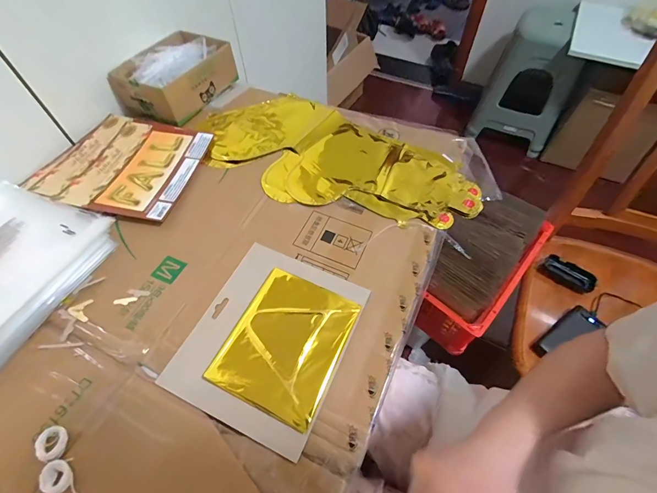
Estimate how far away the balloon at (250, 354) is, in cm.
36.3
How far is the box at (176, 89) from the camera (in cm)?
60.5
